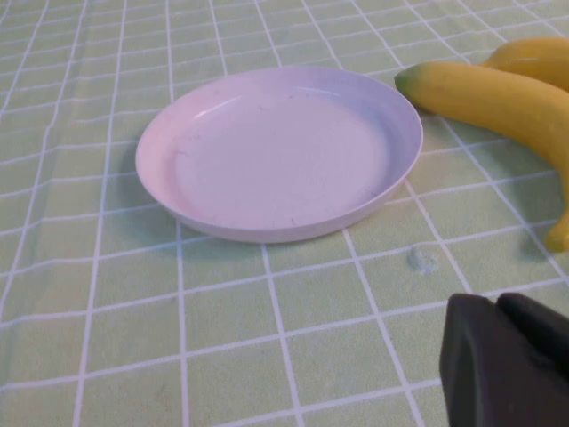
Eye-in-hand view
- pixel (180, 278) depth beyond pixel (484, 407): 23.0 cm
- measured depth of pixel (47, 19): 62.9 cm
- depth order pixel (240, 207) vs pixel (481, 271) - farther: pixel (240, 207)
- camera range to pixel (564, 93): 32.7 cm
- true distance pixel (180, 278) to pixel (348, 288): 9.2 cm
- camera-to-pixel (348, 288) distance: 28.1 cm
